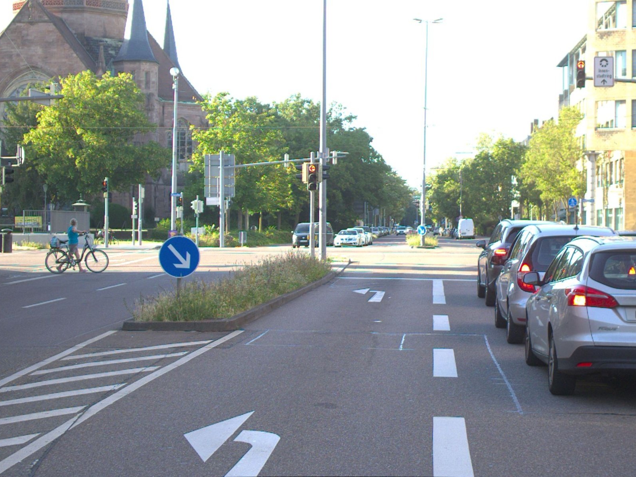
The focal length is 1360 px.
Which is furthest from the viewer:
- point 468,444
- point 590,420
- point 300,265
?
point 300,265

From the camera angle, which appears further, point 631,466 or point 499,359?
point 499,359

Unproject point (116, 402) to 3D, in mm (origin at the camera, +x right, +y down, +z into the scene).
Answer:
(-1719, 1389, 11644)

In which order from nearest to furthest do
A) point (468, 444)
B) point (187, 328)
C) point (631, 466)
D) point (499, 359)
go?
1. point (631, 466)
2. point (468, 444)
3. point (499, 359)
4. point (187, 328)

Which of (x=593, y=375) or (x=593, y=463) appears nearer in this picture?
(x=593, y=463)

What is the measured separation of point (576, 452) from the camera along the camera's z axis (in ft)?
31.5

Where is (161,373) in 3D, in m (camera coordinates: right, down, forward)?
(-1.58, 1.36, 13.83)

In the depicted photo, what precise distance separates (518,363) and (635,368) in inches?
162

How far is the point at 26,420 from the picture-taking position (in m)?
10.6

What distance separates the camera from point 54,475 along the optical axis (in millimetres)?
8277

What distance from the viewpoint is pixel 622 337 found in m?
11.7

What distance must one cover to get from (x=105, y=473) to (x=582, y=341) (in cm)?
513

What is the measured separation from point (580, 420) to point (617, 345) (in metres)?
0.84

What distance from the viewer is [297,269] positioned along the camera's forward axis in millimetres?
30459

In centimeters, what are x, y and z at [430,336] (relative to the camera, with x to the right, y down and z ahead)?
(158, 137, 1908)

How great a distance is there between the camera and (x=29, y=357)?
51.3ft

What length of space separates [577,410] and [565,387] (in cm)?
57

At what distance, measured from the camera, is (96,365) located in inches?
583

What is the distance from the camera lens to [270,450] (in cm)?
937

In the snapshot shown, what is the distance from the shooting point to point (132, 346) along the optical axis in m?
16.9

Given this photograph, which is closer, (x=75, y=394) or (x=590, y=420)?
(x=590, y=420)

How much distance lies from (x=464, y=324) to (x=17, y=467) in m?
13.6

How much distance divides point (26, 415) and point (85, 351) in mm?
5507
